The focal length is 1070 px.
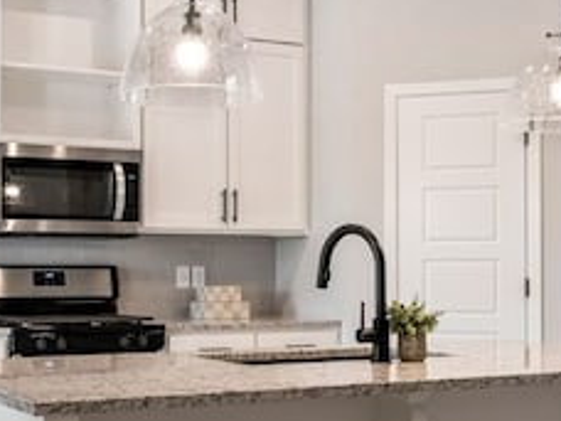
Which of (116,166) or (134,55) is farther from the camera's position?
(116,166)

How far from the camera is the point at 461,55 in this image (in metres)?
5.14

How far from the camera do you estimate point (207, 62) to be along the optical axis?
9.15 ft

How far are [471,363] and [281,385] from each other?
0.76m

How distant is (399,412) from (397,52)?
275 centimetres

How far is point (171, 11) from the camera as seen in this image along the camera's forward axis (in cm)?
283

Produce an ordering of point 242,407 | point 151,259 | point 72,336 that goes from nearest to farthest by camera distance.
1. point 242,407
2. point 72,336
3. point 151,259

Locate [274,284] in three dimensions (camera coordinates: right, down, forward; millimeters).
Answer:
(-39, 394, 5752)

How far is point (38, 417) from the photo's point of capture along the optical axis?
206 centimetres

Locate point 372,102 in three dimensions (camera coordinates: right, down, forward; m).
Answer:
(0.43, -0.51, 5.20)

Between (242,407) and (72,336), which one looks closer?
(242,407)

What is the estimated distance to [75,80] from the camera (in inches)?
201

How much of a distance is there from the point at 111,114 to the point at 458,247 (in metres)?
1.77

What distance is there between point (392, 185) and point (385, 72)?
0.54 meters

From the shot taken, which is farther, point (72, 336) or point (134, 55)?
point (72, 336)

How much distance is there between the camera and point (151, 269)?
17.6 ft

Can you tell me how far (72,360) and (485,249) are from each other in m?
2.68

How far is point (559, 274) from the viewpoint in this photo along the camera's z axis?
16.4 ft

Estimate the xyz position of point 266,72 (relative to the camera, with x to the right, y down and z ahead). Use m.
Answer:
(-0.07, -0.68, 5.38)

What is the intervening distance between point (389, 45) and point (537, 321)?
144 cm

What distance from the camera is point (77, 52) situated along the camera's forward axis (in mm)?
5169

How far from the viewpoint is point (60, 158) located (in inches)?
186

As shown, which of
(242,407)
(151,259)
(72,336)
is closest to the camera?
(242,407)
